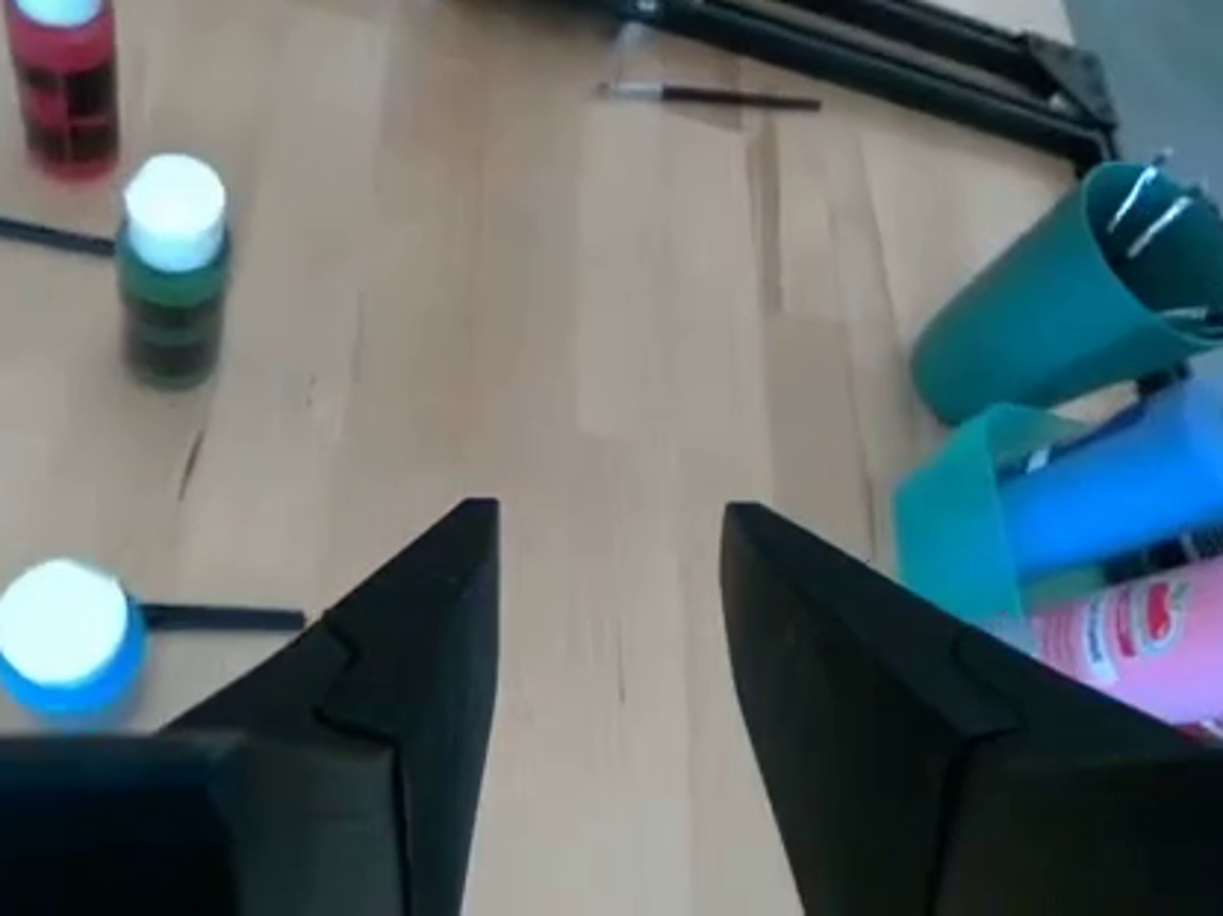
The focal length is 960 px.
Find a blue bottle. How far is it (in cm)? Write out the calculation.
Position in the image: (1195, 458)
Opposite edges: (1158, 393), (1199, 525)
Apparent size = sqrt((1199 - 1158)^2 + (525 - 393)^2) = 138 px
True size ≈ 4.6 cm
Distance from the camera = focal length * true size / apparent size = 960 * 4.6 / 138 = 32.0 cm
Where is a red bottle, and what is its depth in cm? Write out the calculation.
Position in the image: (60, 19)
Opposite edges: (9, 47), (112, 43)
Apparent size = sqrt((112 - 9)^2 + (47 - 43)^2) = 103 px
True size ≈ 3.2 cm
Distance from the camera = focal length * true size / apparent size = 960 * 3.2 / 103 = 29.8 cm
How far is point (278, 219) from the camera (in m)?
0.390
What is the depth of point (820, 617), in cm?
7.9
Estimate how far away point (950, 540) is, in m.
0.390
